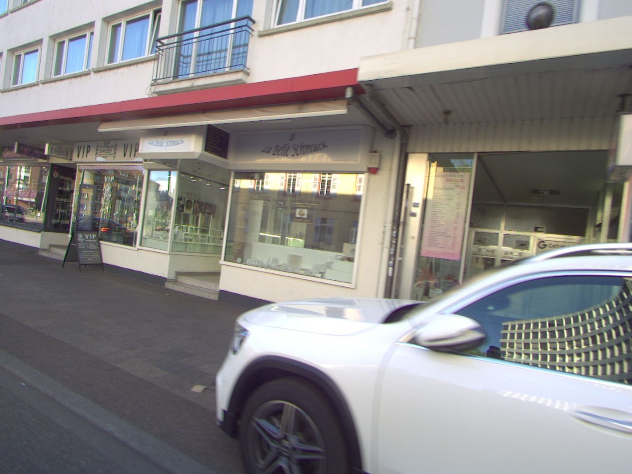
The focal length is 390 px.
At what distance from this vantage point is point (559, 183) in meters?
6.95

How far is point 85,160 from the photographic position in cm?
1069

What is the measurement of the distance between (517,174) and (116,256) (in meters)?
9.25

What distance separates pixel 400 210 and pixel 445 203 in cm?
68

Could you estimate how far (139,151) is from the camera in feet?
26.0

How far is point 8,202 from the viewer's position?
44.3 feet

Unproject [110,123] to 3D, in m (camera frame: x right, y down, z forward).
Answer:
(-4.30, -2.27, 8.08)

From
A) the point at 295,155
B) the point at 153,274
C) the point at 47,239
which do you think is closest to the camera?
the point at 295,155

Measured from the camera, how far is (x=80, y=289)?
761 cm

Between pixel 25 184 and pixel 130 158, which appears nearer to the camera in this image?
pixel 130 158

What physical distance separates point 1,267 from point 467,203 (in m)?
10.2

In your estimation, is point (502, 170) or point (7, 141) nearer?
point (502, 170)

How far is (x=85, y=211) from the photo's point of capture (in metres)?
10.9

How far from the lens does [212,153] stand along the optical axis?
7.43 m

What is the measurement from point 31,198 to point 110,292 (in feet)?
24.2

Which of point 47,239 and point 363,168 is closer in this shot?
point 363,168

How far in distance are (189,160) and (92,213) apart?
4947 mm

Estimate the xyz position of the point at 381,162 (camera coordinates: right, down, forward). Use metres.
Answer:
(1.07, -1.16, 6.42)

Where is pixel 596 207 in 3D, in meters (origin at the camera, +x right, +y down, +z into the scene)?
(6.09, -0.61, 8.66)

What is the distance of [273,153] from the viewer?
24.0 ft

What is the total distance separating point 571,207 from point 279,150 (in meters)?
6.63

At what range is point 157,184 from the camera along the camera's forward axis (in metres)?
9.57

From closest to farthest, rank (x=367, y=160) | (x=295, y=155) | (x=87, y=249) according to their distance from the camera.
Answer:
(x=367, y=160), (x=295, y=155), (x=87, y=249)
